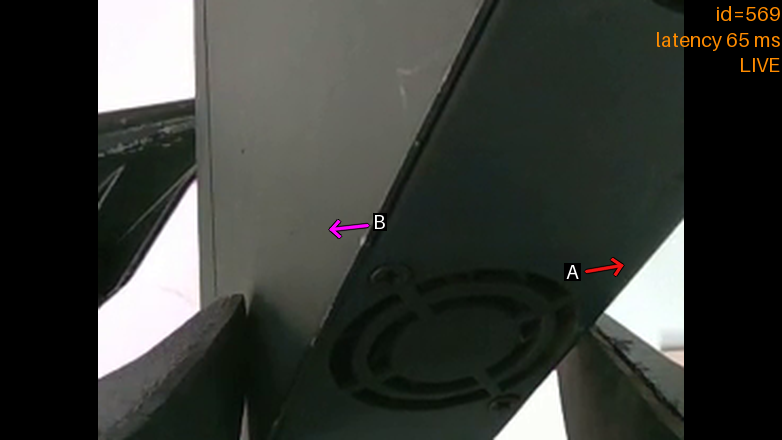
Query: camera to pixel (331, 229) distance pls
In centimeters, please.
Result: 12.0 cm
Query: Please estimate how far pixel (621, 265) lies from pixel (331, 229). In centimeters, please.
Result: 4.3 cm
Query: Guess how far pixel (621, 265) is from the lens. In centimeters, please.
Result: 12.1 cm
